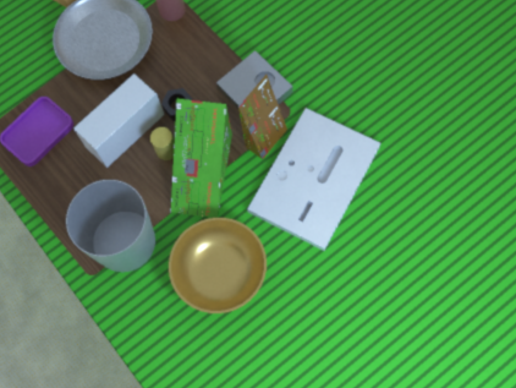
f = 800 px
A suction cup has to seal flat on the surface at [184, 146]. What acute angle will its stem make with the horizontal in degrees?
Approx. 52 degrees

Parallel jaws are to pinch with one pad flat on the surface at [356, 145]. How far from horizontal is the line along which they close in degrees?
Approx. 90 degrees

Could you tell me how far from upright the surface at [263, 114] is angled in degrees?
Approx. 13 degrees

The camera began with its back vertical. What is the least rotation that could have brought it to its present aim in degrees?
Approx. 70 degrees

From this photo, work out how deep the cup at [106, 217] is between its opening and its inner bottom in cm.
Approx. 10 cm

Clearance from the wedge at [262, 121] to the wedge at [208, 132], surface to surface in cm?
Approx. 2 cm

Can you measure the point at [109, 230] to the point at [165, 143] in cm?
Approx. 14 cm

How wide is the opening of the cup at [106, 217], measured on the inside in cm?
Approx. 10 cm

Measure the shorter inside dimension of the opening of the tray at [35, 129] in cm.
Approx. 6 cm

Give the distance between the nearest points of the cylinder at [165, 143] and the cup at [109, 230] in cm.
Approx. 8 cm

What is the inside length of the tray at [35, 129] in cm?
Approx. 9 cm

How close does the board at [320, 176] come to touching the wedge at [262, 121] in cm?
Approx. 1 cm

